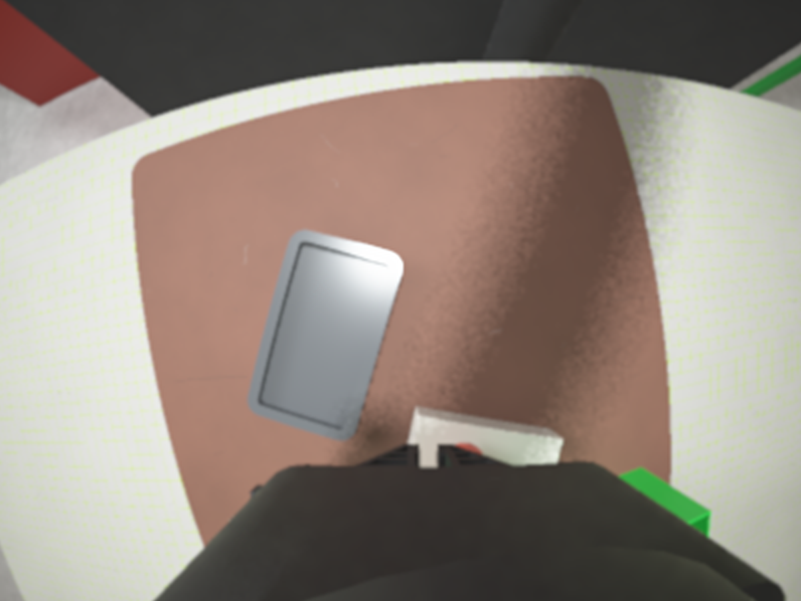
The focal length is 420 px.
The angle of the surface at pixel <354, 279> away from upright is 90°.
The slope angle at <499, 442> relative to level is 1°.
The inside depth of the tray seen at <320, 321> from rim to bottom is 0.008 metres.
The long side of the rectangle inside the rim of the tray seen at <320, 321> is 0.105 metres.
